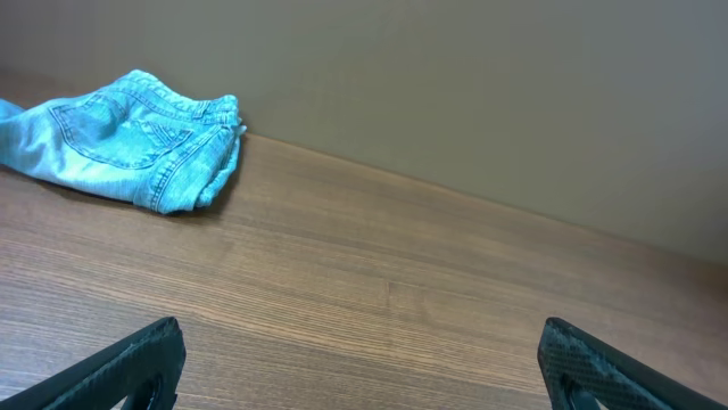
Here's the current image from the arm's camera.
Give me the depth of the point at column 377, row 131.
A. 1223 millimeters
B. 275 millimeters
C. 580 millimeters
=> C.
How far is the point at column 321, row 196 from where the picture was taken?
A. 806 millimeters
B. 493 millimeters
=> B.
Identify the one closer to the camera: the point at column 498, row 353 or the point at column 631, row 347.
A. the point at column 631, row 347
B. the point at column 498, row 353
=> B.
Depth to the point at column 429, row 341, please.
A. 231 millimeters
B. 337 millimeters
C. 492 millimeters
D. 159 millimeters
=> B.
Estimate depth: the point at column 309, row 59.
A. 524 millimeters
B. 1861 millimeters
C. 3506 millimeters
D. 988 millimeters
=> A.
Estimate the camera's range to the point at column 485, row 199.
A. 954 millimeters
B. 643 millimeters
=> B.
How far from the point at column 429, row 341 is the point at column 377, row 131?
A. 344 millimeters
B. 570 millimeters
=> A.
